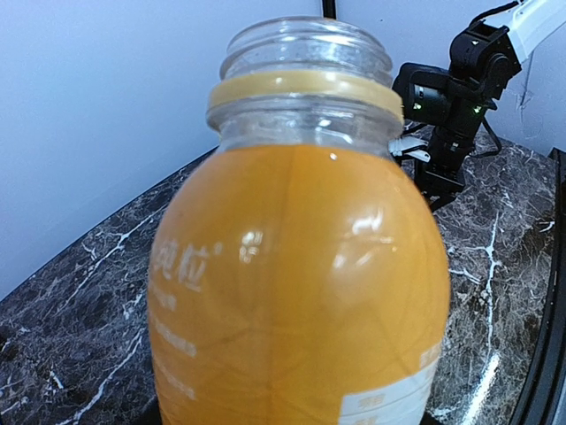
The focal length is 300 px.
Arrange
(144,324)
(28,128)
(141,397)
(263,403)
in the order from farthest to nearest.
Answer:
(28,128) → (144,324) → (141,397) → (263,403)

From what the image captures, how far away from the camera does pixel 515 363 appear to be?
247 millimetres

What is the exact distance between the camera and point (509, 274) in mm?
336

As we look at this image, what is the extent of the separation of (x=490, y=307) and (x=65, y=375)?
1.868 ft

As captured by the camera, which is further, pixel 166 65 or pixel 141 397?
pixel 166 65

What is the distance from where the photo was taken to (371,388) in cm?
4.5

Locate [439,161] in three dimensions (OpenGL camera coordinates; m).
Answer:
(0.219, 0.069, -0.361)

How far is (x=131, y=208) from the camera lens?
55.6 cm

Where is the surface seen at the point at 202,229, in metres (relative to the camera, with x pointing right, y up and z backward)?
(-0.013, -0.003, -0.052)

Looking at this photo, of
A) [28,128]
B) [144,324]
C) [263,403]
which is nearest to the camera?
[263,403]

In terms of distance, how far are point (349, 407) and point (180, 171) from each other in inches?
25.14

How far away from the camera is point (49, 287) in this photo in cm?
42.2

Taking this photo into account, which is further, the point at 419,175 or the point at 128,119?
the point at 128,119

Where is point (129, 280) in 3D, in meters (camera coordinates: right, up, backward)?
(-0.224, -0.102, -0.422)

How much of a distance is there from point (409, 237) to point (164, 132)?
0.64m

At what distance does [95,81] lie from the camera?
448 millimetres

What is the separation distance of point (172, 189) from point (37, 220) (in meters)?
0.28

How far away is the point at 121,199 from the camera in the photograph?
0.58m

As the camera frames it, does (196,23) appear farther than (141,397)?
Yes

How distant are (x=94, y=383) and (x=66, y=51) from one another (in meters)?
0.52

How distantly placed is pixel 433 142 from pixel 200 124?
50.1cm

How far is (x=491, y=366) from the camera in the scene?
25.5cm

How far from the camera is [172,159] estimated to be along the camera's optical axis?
2.113 feet
